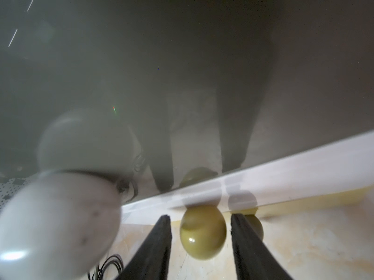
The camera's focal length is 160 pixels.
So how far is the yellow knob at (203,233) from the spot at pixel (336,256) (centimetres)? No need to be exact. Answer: 13
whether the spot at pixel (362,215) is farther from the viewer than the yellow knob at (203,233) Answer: yes
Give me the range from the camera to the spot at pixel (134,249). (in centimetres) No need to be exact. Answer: 28
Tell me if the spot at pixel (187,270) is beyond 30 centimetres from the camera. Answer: no
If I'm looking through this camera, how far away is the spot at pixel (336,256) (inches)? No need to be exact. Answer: 5
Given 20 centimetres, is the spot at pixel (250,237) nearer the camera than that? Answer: yes
